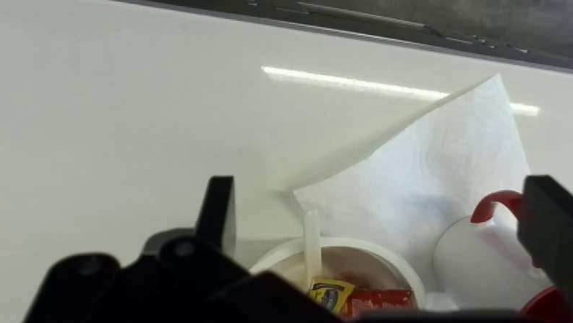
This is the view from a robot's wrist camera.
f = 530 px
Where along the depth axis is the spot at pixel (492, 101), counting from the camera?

38.8 cm

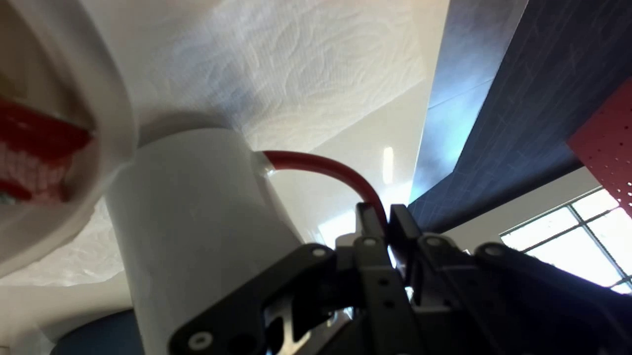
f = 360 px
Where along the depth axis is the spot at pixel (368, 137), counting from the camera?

24.2 cm

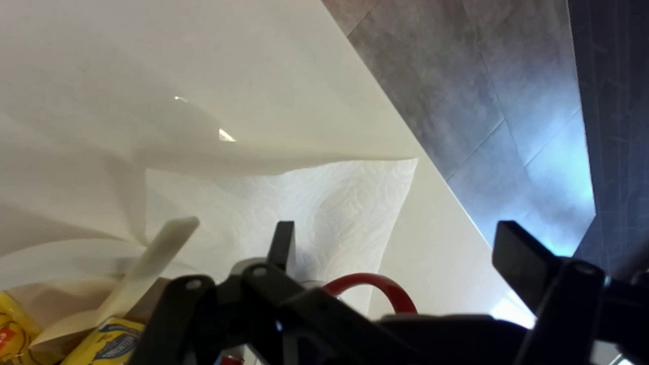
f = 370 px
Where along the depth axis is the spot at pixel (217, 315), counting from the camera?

10.9 cm

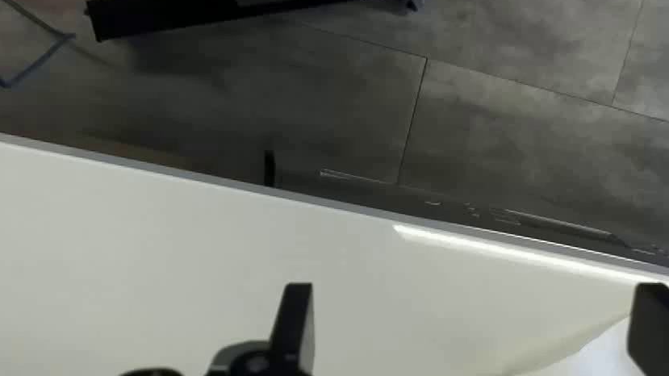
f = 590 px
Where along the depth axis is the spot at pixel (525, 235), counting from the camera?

49.4 cm

